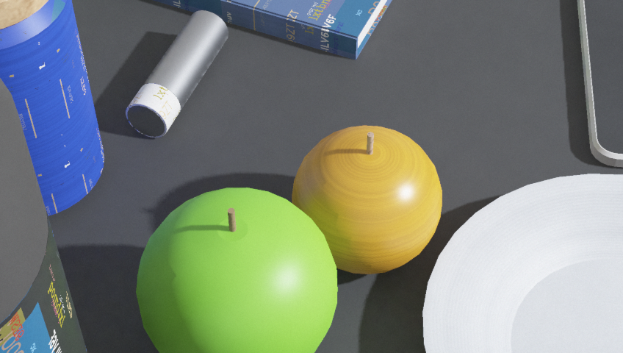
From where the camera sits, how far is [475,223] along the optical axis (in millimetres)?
445

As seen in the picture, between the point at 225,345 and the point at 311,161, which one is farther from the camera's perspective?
the point at 311,161

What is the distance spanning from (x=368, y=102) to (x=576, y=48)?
0.368 ft

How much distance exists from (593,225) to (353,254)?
0.354 ft

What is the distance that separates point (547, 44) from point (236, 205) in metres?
0.228

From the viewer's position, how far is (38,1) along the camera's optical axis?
0.393 m

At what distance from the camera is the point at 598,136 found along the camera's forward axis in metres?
0.491

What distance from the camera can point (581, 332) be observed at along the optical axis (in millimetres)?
426

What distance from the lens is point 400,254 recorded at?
0.422m

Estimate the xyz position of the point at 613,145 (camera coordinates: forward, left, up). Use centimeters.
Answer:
(48.7, -13.6, 1.4)

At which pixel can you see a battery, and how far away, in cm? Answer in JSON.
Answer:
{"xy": [177, 74], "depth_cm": 50.1}

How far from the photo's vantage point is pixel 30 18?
39.7 cm

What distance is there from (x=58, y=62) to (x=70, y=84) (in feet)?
0.049

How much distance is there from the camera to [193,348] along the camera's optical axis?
0.374m

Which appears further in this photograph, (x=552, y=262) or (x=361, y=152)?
(x=552, y=262)

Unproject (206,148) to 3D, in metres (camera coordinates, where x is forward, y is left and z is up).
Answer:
(0.497, 0.048, 0.013)

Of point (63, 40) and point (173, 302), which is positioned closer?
point (173, 302)

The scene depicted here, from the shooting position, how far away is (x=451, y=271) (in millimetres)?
431
